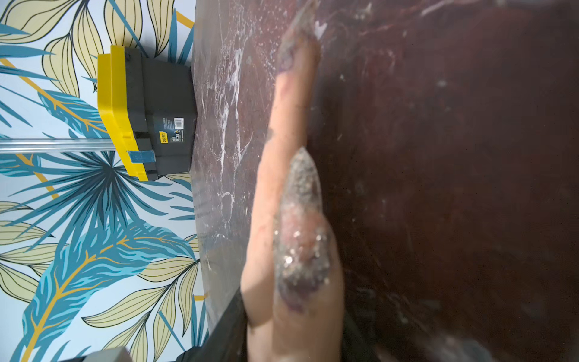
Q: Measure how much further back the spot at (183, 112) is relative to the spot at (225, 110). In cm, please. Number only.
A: 19
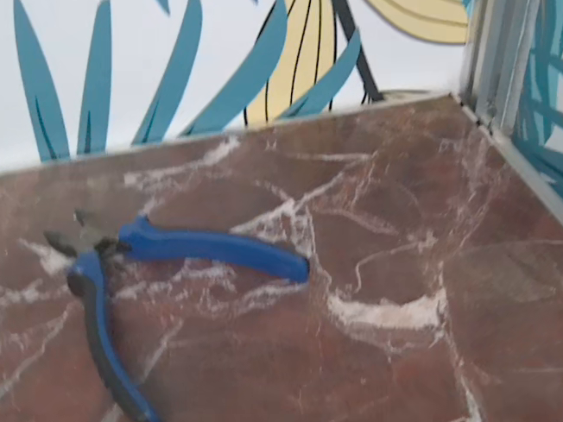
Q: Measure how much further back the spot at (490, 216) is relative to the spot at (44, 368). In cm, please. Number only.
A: 7
